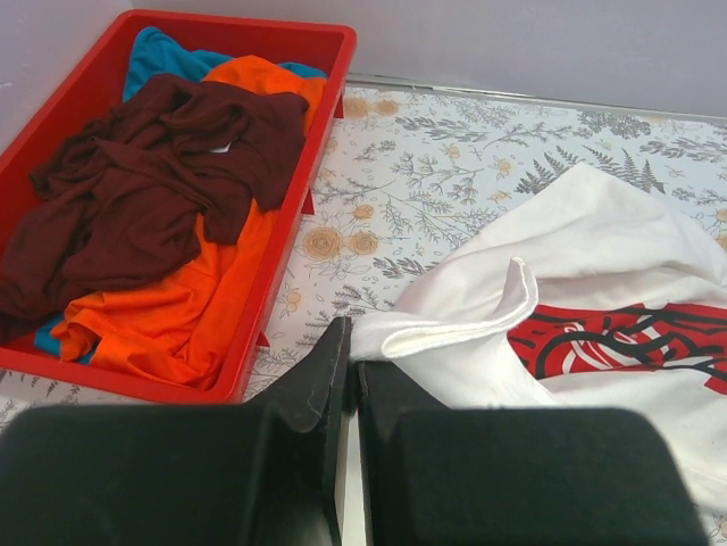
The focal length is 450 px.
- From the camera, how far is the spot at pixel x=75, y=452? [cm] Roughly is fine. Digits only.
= 3
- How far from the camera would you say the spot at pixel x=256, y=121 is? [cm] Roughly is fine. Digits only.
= 44
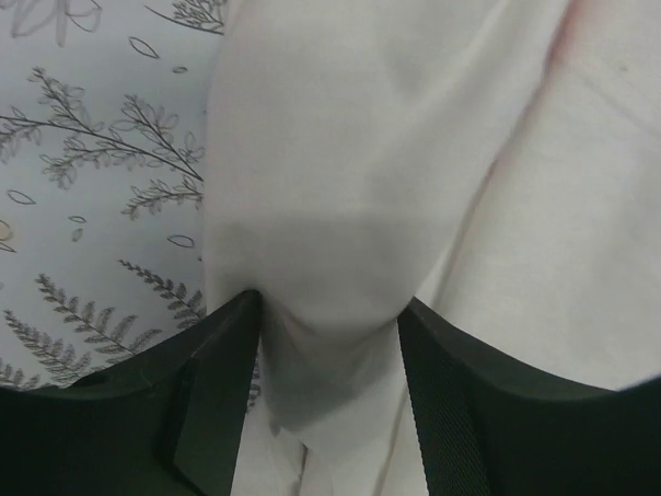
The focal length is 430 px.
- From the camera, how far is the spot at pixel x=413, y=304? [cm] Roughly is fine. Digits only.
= 13
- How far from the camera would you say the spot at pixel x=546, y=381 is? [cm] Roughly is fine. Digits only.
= 7
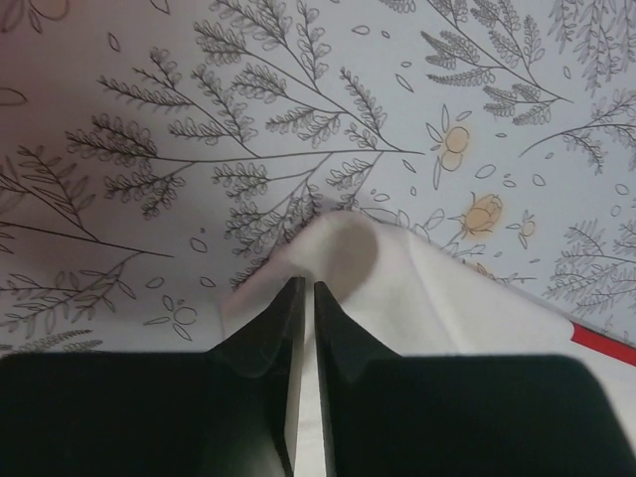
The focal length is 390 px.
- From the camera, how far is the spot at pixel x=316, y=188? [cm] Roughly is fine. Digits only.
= 14
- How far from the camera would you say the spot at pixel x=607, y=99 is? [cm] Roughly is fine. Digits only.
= 17
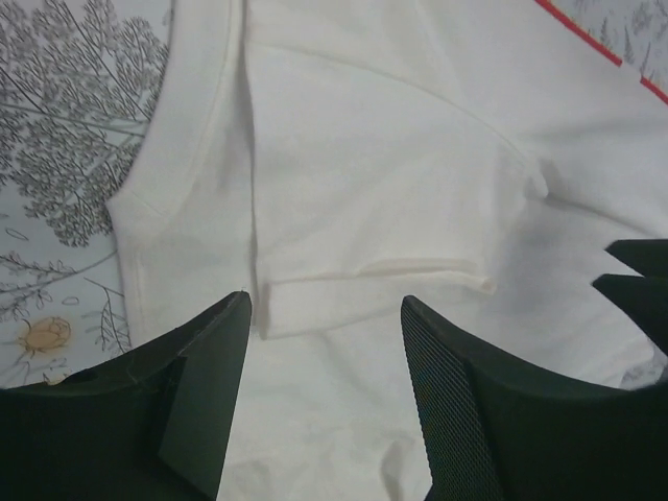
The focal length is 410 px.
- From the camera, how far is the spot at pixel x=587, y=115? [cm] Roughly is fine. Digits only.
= 33
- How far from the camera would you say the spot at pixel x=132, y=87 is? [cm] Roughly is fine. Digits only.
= 18
